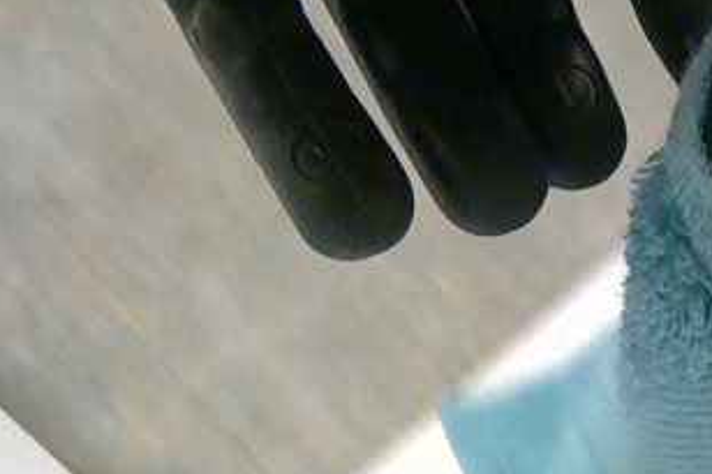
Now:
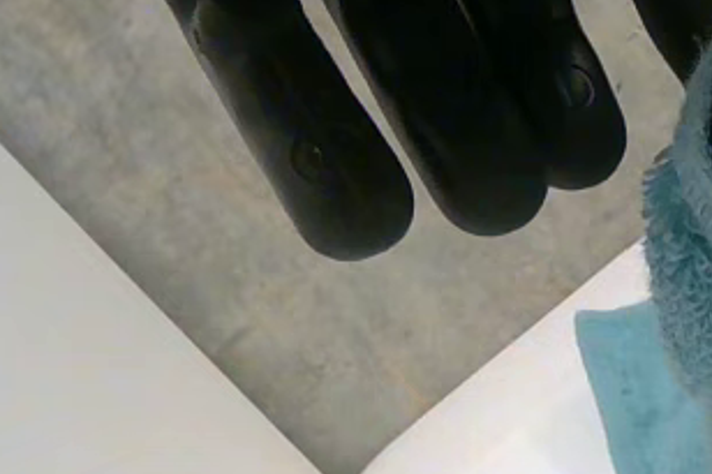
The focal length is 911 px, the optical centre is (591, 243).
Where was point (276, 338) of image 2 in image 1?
[147, 447]
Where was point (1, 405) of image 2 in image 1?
out of view
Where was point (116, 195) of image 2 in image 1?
out of view
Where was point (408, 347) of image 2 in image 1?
[290, 450]
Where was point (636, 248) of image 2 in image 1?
[525, 338]
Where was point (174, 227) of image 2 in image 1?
[34, 335]
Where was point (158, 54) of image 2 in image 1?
[14, 155]
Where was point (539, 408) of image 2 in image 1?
out of view
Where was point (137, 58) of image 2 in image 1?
out of view
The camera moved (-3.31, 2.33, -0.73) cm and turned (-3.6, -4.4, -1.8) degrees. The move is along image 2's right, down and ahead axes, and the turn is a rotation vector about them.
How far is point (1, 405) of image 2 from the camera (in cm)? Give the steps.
In image 1: out of view, so can't triangulate
Depth ≈ 43.4 cm
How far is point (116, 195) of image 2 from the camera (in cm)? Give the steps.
In image 1: out of view, so can't triangulate
Depth ≈ 63.7 cm
